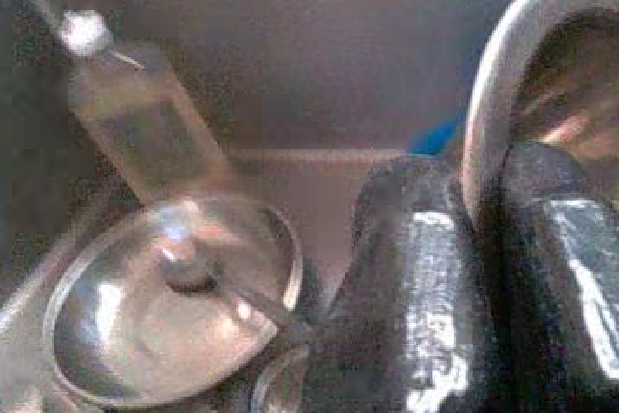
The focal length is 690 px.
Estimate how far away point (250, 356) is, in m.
0.425
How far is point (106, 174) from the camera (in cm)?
58.5
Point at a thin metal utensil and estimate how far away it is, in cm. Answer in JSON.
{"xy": [25, 403], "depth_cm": 45.3}
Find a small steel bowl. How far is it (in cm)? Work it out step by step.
Position in the image: (132, 342)
Opposite edges: (51, 361), (297, 238)
Apparent size = sqrt((297 - 51)^2 + (361 - 238)^2) = 275 px
True size: about 17.5 cm
Distance = focal length * true size / apparent size = 690 * 17.5 / 275 = 43.9 cm
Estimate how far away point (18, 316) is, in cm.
51.2
